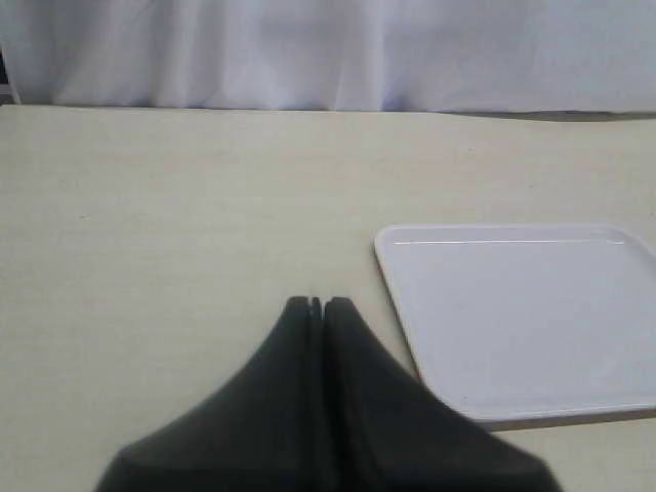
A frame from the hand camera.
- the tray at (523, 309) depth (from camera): 394 millimetres.
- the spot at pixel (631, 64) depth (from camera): 694 millimetres.
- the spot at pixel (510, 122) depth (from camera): 710 millimetres.
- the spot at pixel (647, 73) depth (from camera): 706 millimetres.
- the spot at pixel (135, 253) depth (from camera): 412 millimetres.
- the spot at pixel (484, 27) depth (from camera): 643 millimetres.
